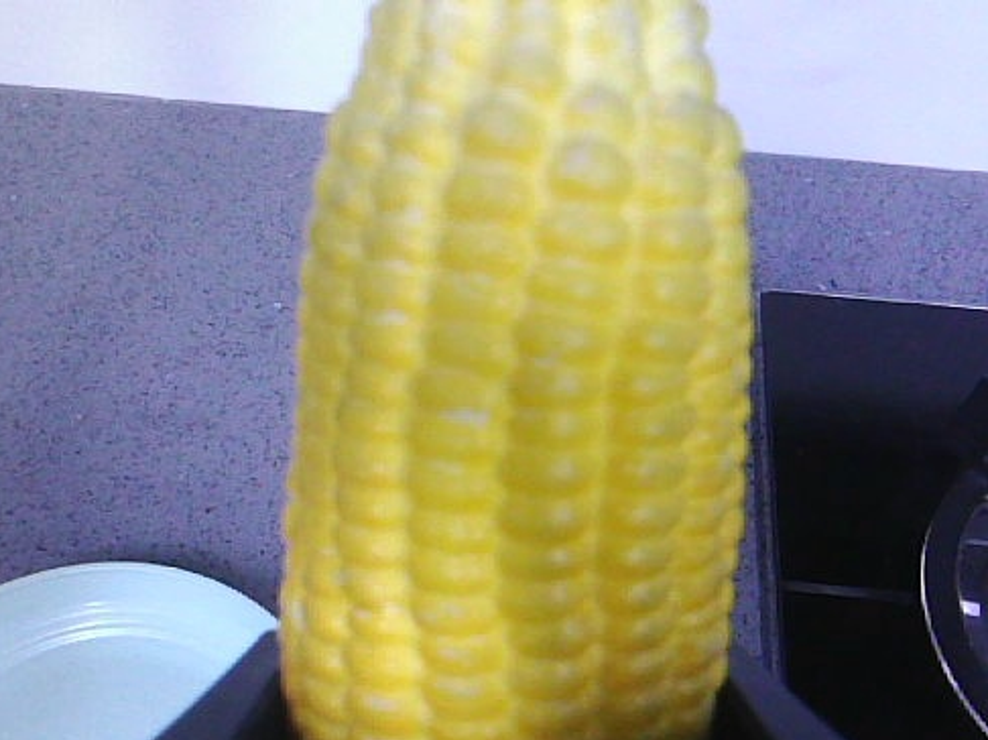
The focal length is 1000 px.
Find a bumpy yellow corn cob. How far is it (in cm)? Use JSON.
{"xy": [513, 517], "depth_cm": 8.8}
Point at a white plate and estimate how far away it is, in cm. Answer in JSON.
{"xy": [17, 700], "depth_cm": 38.9}
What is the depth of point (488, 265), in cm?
8.4
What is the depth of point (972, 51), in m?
0.499
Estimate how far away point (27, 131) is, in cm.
57.3
